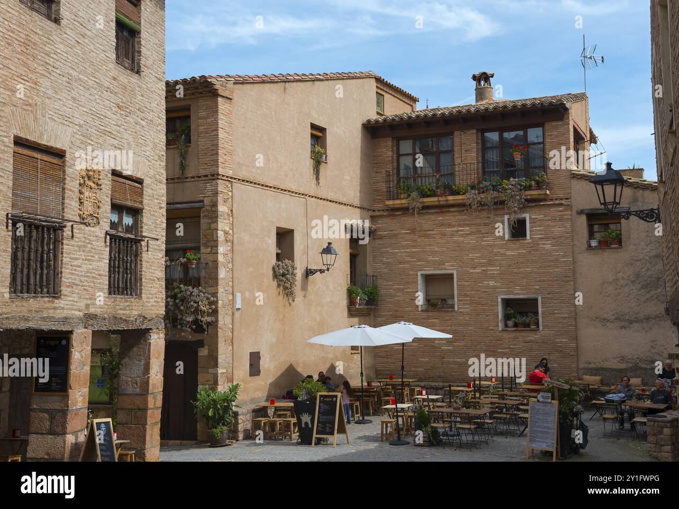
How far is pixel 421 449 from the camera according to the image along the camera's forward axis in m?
13.4

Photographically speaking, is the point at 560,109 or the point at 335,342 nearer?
the point at 335,342

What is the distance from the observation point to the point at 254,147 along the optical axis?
664 inches

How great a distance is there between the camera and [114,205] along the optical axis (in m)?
11.3

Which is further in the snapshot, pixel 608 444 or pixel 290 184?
pixel 290 184

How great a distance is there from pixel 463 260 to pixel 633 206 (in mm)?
4897

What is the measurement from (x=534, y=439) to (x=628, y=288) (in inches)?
329

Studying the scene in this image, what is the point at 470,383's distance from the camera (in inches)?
688

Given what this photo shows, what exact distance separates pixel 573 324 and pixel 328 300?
271 inches

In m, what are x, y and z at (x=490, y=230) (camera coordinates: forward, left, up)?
(20.25, -4.49, 0.73)

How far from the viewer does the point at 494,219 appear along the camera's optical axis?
20246mm

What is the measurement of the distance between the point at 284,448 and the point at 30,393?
5.25m

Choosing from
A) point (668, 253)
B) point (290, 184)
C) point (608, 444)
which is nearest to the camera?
point (668, 253)

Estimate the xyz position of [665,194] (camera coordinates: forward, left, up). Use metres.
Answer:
(11.13, -5.32, 0.98)

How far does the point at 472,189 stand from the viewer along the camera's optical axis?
66.7ft

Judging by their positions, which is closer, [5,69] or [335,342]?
[5,69]

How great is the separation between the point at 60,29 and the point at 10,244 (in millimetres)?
3393

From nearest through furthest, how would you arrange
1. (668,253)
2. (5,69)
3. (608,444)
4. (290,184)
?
(5,69) → (668,253) → (608,444) → (290,184)

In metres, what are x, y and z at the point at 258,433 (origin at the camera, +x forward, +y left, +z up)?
(15.13, 1.79, -3.97)

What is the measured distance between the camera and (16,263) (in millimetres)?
9097

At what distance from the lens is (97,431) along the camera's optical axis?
10.4 meters

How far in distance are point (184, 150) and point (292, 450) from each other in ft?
24.4

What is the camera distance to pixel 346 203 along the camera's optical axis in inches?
798
